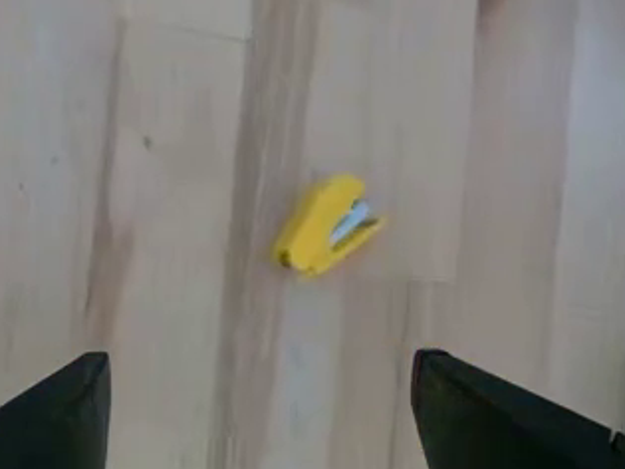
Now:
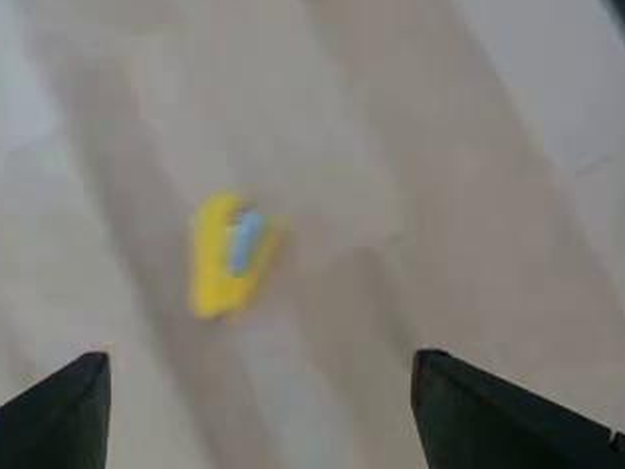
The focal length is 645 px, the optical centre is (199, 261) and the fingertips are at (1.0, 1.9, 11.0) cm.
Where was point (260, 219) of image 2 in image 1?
[367, 212]
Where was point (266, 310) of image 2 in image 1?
[325, 284]
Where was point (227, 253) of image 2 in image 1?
[337, 226]
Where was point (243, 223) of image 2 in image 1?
[356, 209]
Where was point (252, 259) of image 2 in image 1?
[347, 241]
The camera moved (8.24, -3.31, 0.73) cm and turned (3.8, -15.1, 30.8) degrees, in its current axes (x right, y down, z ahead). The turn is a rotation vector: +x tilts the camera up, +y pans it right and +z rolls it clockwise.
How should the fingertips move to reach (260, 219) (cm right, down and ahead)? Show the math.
In image 1: (367, 212)
Lens distortion: small
Without the rotation = (367, 212) rotated by (-3.8, 15.1, -30.8) degrees = (511, 116)
Shift in x = 511 − 260 = 251 px
Pixels from centre = 511 − 199 = 312 px
Depth = (focal length × move right − pixels from centre × move ahead) / shift = (645 × 8.24 − 312 × 0.73) / 251 = (5314.8 − 227.76) / 251 = 5087.04 / 251 = 20.3 cm
Right of the camera = (x − centre x) × depth / focal length = (260 − 199) × 20.3 / 645 = 1.9 cm
Down from the camera = (y − centre y) × depth / focal length = (219 − 261) × 20.3 / 645 = -1.3 cm
Offset = (right, down, depth) − fingertips = (1.9, -1.3, 20.3) − (1.0, 1.9, 11.0) = (0.9, -3.2, 9.3) cm
Between the fingers? no
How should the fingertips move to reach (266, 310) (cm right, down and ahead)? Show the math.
In image 1: (325, 284)
Lens distortion: small
Without the rotation = (325, 284) rotated by (-3.8, 15.1, -30.8) degrees = (512, 207)
Shift in x = 512 − 266 = 246 px
Pixels from centre = 512 − 199 = 313 px
Depth = (focal length × move right − pixels from centre × move ahead) / shift = (645 × 8.24 − 313 × 0.73) / 246 = (5314.8 − 228.49) / 246 = 5086.31 / 246 = 20.7 cm
Right of the camera = (x − centre x) × depth / focal length = (266 − 199) × 20.7 / 645 = 2.2 cm
Down from the camera = (y − centre y) × depth / focal length = (310 − 261) × 20.7 / 645 = 1.6 cm
Offset = (right, down, depth) − fingertips = (2.2, 1.6, 20.7) − (1.0, 1.9, 11.0) = (1.2, -0.3, 9.7) cm
Between the fingers? no
